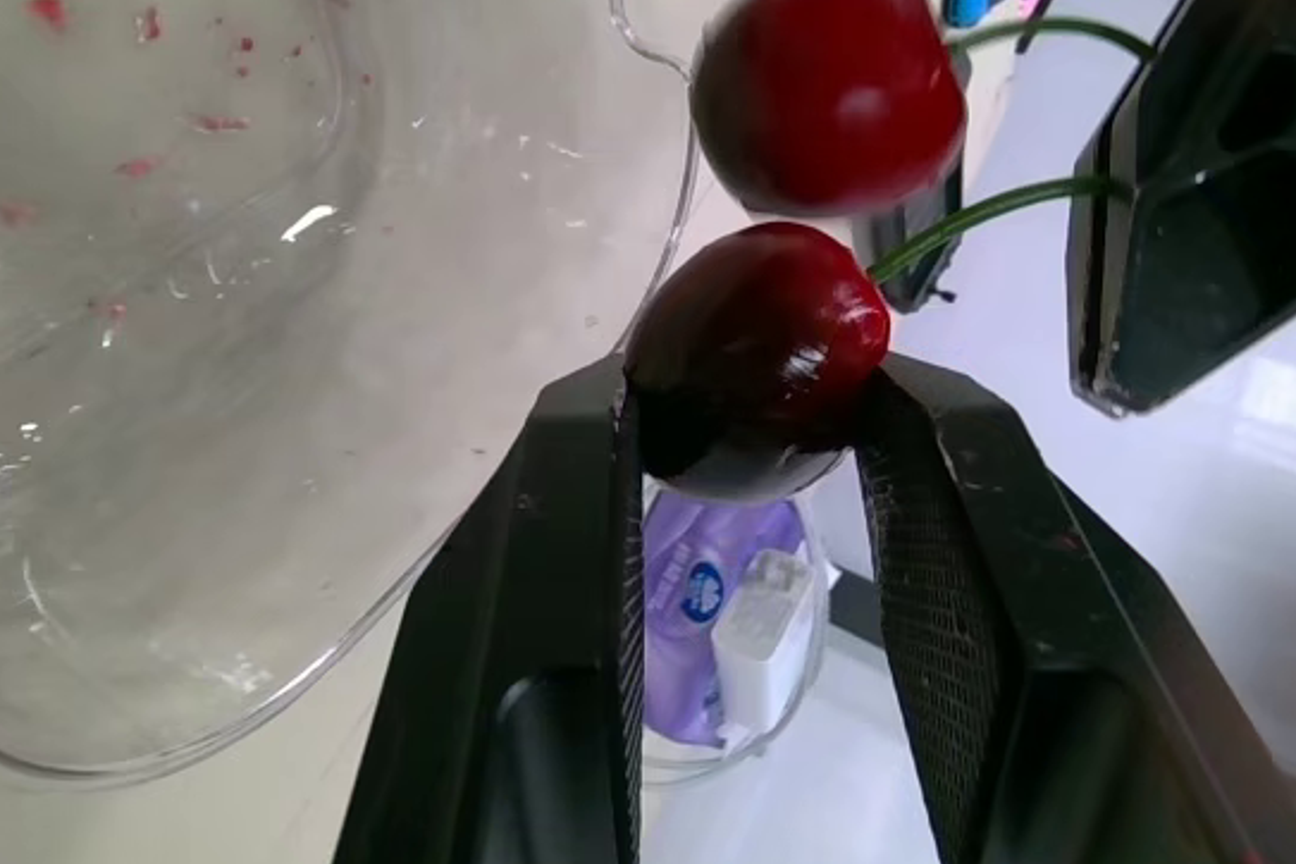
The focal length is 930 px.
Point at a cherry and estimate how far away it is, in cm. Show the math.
Pixel: (829, 99)
Edges: (701, 135), (942, 45)
Apparent span = sqrt((942 - 701)**2 + (135 - 45)**2) = 257 px
Actual span ~ 2.6 cm
Depth = focal length * actual span / apparent span = 930 * 2.6 / 257 = 9.4 cm
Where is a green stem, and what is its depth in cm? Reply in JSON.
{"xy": [1077, 184], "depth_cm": 9.6}
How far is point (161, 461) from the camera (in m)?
0.18
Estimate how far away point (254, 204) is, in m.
0.19
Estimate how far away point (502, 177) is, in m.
0.26
